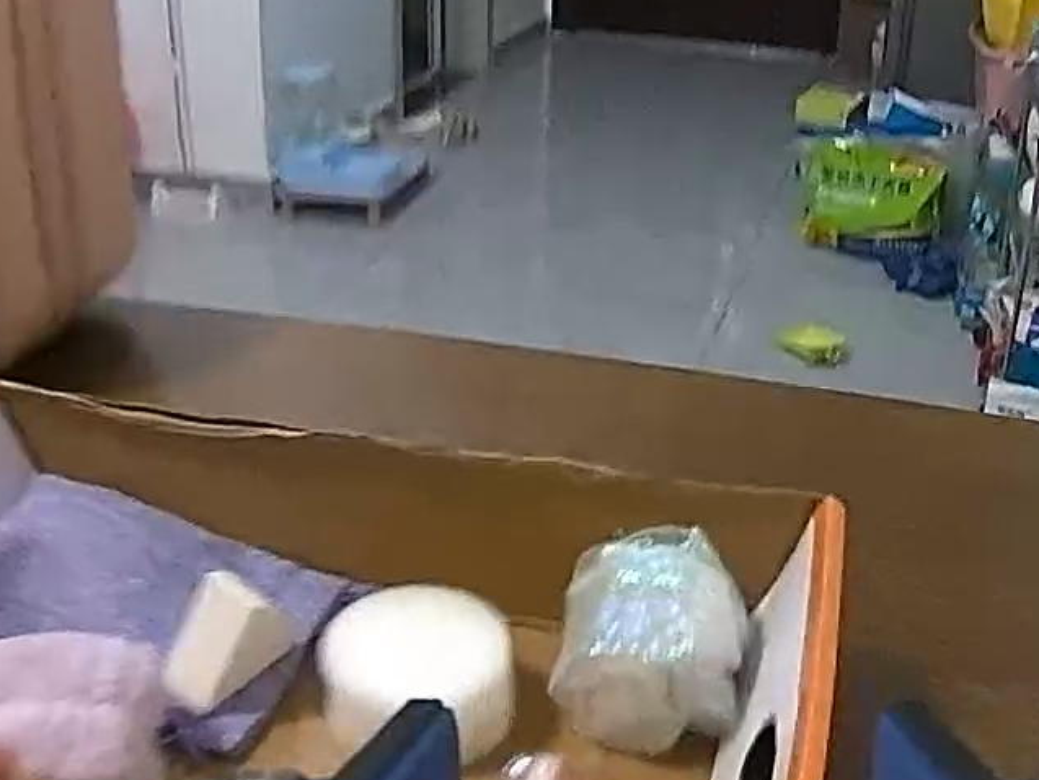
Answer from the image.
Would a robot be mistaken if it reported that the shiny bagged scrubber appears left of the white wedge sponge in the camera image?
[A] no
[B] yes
[B]
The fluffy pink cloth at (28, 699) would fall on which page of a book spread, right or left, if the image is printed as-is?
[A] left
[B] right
[A]
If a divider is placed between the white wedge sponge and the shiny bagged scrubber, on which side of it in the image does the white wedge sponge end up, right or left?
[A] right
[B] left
[B]
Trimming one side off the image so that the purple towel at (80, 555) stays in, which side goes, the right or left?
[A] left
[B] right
[B]
